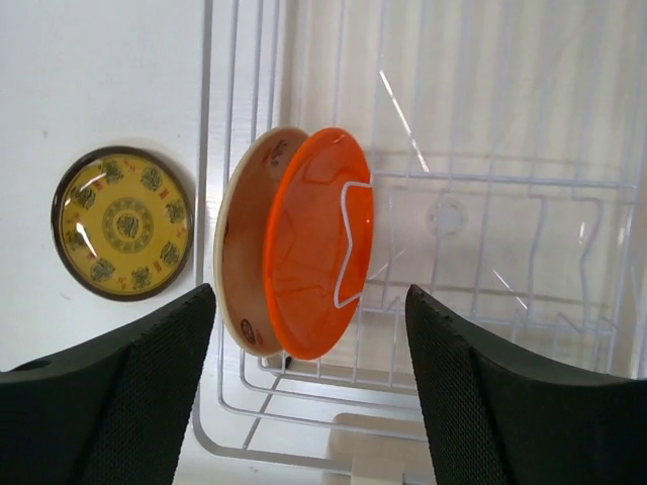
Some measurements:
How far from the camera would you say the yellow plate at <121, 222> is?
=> In camera coordinates, the yellow plate at <121, 222> has a depth of 39.2cm.
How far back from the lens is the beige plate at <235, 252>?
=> The depth of the beige plate at <235, 252> is 21.7cm.
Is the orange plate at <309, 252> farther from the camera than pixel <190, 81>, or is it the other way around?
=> Between pixel <190, 81> and the orange plate at <309, 252>, the one that lies farther from the camera is pixel <190, 81>.
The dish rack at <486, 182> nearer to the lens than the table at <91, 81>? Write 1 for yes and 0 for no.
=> 1
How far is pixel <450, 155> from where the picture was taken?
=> Relative to the camera, pixel <450, 155> sits at a depth of 33.0cm.
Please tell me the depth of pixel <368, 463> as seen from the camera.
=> The scene depth at pixel <368, 463> is 24.2cm.
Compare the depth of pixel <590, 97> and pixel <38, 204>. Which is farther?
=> Of the pair pixel <590, 97> and pixel <38, 204>, the one farther out is pixel <38, 204>.
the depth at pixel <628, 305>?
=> Pixel <628, 305> sits 31.9cm from the camera.
